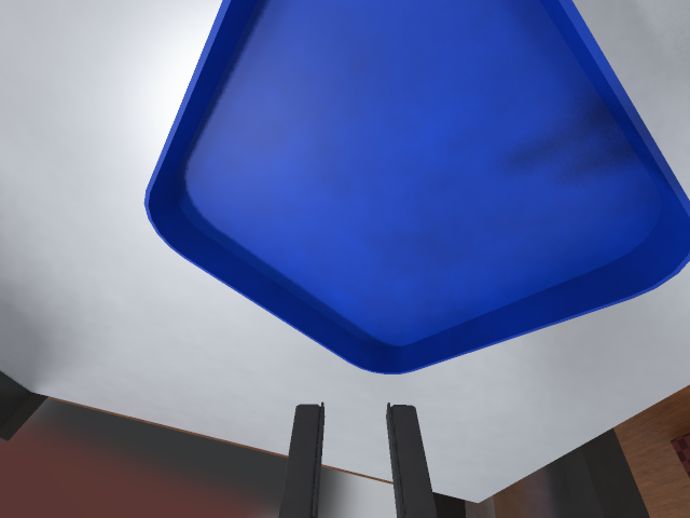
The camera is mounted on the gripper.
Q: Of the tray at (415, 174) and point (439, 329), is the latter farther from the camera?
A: Yep.
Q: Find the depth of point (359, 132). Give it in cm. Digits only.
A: 19.9
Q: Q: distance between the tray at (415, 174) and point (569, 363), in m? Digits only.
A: 0.266
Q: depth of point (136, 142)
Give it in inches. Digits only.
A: 9.5
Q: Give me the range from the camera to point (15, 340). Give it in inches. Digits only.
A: 23.3
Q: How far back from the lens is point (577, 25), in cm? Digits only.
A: 12.2
